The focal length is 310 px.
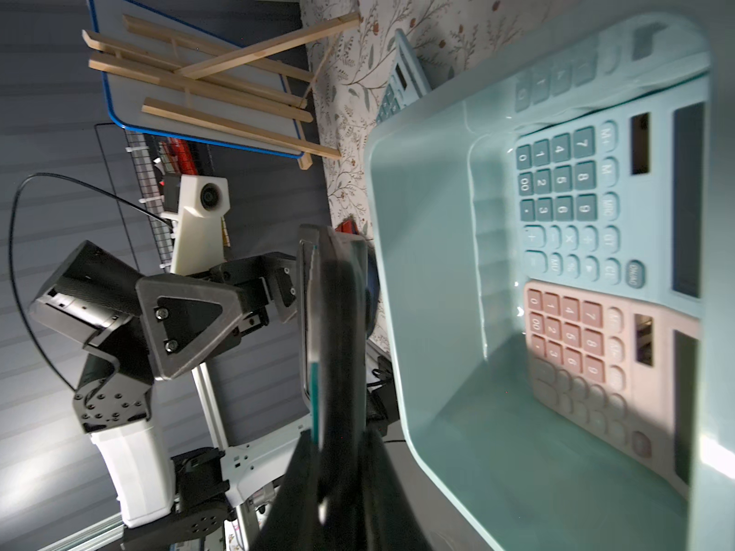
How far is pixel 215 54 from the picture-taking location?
1.610ft

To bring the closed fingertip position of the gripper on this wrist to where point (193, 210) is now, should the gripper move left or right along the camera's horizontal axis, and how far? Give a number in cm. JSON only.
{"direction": "left", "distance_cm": 13.4}

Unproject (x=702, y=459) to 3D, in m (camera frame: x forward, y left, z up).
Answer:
(0.114, -0.111, -0.057)

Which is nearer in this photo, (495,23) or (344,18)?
(495,23)

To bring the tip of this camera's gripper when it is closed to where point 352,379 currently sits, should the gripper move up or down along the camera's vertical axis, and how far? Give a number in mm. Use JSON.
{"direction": "up", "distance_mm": 28}

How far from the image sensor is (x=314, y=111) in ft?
2.266

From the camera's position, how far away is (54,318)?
0.238 metres

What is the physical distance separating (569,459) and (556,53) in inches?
11.33

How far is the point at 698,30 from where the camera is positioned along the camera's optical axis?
0.091 m

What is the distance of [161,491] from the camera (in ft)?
1.229

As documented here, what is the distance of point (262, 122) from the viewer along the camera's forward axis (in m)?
0.523

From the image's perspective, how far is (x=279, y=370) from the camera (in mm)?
797

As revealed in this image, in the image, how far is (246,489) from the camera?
453 millimetres

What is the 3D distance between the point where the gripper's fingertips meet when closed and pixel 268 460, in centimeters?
46.4

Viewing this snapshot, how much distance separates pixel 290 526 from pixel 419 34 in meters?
0.449

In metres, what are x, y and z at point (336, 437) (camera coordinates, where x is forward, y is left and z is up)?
(0.067, 0.007, -0.033)

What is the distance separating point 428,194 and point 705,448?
21.6cm

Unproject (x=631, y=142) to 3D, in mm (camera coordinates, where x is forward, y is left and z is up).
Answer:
(207, -165, 78)

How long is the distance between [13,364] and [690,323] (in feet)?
3.074

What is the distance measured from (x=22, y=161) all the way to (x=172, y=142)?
294mm

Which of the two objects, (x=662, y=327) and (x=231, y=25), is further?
(x=231, y=25)

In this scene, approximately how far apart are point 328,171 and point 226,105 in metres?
0.266

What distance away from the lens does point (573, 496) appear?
0.816ft

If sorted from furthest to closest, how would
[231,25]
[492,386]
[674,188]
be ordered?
[231,25]
[492,386]
[674,188]

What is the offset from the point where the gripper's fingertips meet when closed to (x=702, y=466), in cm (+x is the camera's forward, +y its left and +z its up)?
(1.9, -11.9, -1.1)

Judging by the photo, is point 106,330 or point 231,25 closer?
point 106,330

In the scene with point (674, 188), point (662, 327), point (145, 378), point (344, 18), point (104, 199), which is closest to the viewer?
point (674, 188)
